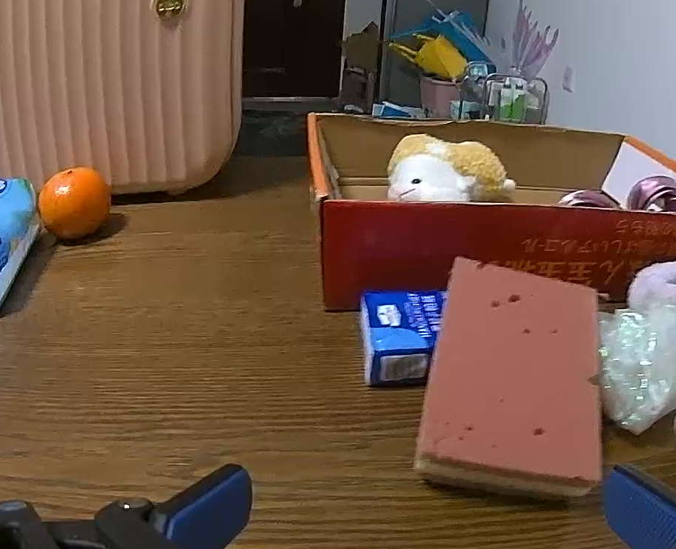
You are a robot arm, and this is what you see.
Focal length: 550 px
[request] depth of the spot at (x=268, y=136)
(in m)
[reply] 1.28 m
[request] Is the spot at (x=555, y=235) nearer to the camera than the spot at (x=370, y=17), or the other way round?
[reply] the spot at (x=555, y=235)
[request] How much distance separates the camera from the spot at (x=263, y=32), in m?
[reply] 4.39 m
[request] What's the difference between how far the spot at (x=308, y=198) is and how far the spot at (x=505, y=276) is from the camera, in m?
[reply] 0.25 m
